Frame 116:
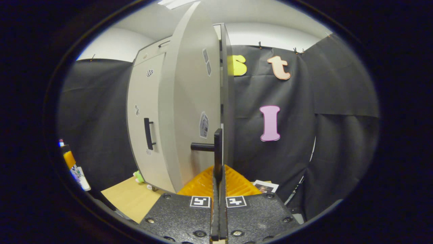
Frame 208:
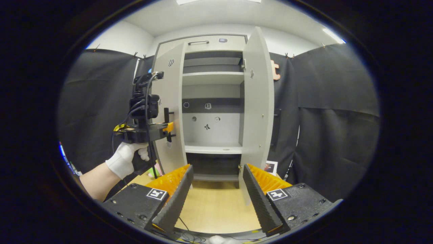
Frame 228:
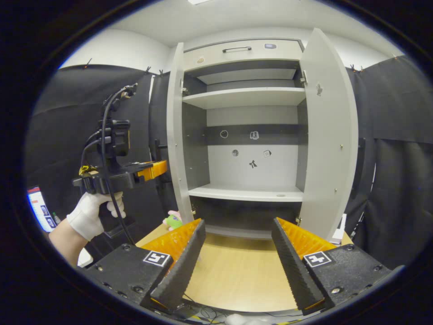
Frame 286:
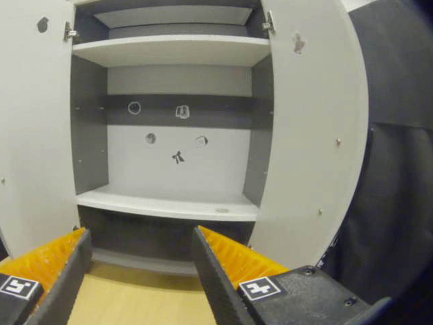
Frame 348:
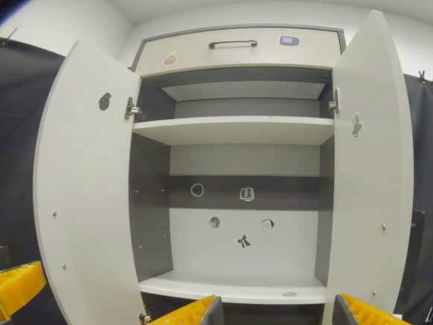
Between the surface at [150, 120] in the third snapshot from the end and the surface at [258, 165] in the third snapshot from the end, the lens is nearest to the surface at [258, 165] in the third snapshot from the end.
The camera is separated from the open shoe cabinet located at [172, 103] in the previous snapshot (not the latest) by 70cm.
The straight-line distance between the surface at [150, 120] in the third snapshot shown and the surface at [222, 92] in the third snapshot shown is 91cm.
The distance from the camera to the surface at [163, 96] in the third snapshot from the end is 107cm.
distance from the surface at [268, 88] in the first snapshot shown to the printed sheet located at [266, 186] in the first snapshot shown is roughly 81cm
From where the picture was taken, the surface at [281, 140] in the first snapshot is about 77cm away.
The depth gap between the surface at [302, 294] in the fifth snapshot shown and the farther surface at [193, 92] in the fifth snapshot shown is 29cm.
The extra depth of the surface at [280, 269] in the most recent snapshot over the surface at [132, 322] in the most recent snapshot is 26cm.
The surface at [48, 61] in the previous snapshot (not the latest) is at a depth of 29cm.
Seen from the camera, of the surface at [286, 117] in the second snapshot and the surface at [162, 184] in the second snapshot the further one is the surface at [286, 117] in the second snapshot.
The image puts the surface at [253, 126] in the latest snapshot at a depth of 52cm.
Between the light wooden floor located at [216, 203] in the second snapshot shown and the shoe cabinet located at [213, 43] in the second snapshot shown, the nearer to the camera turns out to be the shoe cabinet.
